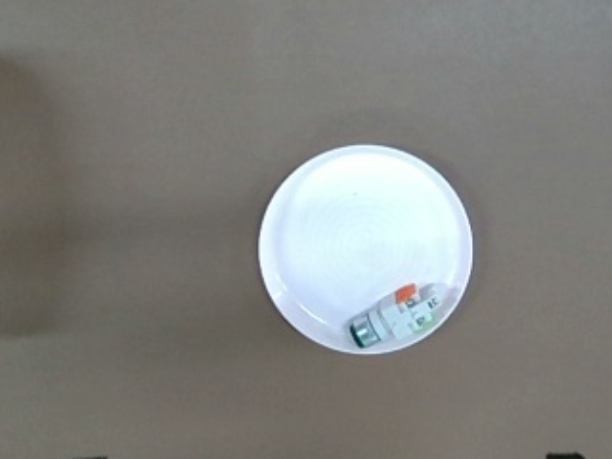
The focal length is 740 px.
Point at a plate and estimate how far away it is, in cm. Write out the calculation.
Position in the image: (366, 220)
Edge pixels: (259, 249), (471, 249)
Apparent size = 471 - 259 = 212 px
Physical size: about 18.5 cm
Distance = focal length * physical size / apparent size = 740 * 18.5 / 212 = 64.6 cm
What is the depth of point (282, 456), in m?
0.689
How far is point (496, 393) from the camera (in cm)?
67.6
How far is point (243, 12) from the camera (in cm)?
62.9
